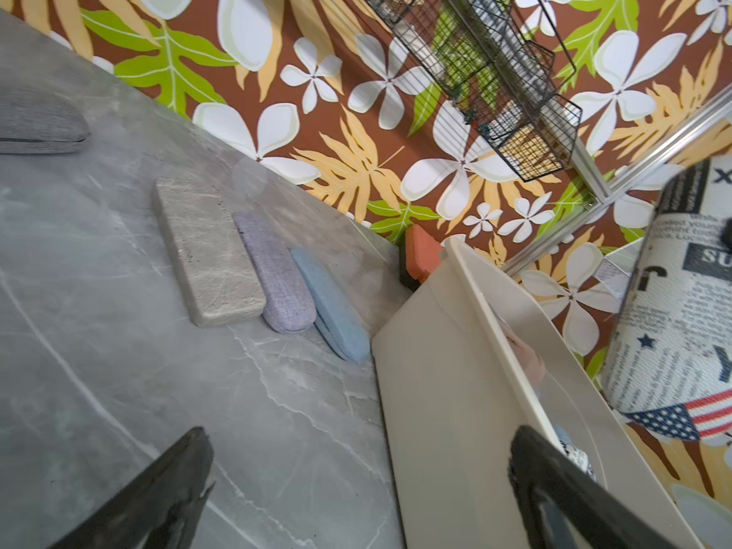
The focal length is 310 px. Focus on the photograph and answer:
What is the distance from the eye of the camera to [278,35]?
0.450 metres

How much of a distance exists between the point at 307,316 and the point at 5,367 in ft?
0.718

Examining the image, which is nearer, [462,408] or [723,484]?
[462,408]

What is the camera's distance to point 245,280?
1.006ft

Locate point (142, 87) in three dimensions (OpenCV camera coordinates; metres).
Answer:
(-0.342, -0.267, 0.459)

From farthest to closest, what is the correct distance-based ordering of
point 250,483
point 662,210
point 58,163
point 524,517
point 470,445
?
point 58,163, point 470,445, point 250,483, point 662,210, point 524,517

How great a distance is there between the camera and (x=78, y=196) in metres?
0.277

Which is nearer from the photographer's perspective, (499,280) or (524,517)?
(524,517)

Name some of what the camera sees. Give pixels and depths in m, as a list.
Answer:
- box (437, 380): 0.308 m

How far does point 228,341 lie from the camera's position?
0.955 feet

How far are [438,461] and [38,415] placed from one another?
288 mm

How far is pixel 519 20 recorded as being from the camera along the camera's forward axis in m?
0.496

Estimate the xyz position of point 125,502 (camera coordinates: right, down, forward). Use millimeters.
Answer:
(-51, 45, 65)

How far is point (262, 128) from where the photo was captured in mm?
534

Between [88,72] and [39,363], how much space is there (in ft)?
1.251

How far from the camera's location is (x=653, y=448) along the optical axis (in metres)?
0.591

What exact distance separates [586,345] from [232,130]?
85.9 cm

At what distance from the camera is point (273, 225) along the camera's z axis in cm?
44.9
